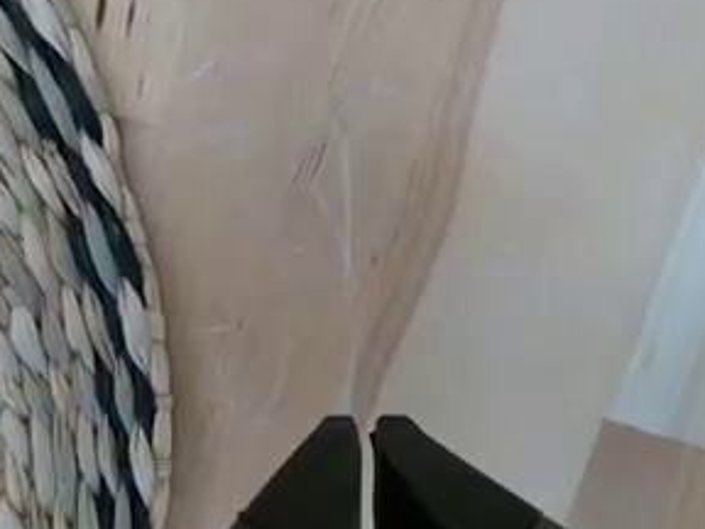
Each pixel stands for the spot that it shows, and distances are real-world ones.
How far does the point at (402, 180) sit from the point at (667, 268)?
approximately 4.6 centimetres
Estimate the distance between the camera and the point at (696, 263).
approximately 13.6 centimetres
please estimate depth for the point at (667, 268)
approximately 13.6 centimetres
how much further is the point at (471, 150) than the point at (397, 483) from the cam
approximately 5.2 centimetres
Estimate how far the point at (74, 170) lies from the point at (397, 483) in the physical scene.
approximately 8.4 centimetres
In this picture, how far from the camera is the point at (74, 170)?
approximately 13.5 centimetres
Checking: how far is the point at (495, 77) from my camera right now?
approximately 13.5 centimetres
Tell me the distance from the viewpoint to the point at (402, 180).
approximately 13.6 centimetres
